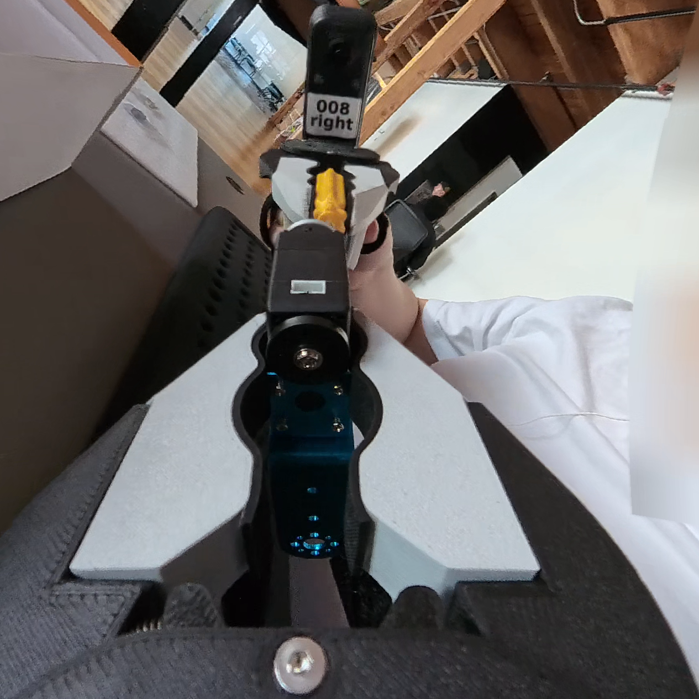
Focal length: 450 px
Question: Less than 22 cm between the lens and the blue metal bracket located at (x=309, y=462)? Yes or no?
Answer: yes

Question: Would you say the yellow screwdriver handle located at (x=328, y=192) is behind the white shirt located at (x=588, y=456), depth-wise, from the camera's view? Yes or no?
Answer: no

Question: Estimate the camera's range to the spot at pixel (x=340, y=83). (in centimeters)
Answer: around 31.2 cm

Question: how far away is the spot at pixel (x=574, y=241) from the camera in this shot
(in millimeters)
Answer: around 3331 mm

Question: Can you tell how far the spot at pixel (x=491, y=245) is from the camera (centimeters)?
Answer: around 396.0 cm

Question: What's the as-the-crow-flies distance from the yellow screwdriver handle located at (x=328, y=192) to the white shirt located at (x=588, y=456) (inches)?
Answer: around 9.6 in

